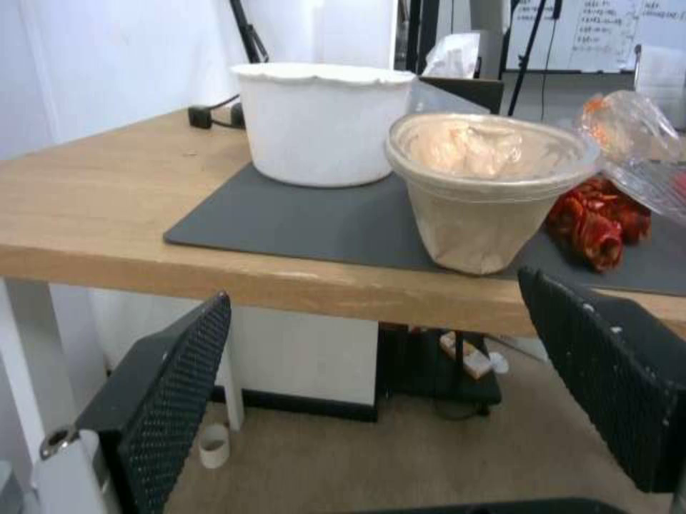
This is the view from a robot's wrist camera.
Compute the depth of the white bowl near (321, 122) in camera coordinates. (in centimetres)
Somewhere near 36.3 centimetres.
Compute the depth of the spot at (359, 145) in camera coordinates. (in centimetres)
Somewhere near 38.8 centimetres.
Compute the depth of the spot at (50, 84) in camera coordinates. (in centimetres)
Somewhere near 90.8 centimetres.
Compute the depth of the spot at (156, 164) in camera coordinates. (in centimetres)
Somewhere near 47.2 centimetres.
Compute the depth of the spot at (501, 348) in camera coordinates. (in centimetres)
Somewhere near 145.9 centimetres.
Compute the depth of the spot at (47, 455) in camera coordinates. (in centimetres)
Somewhere near 6.3 centimetres.
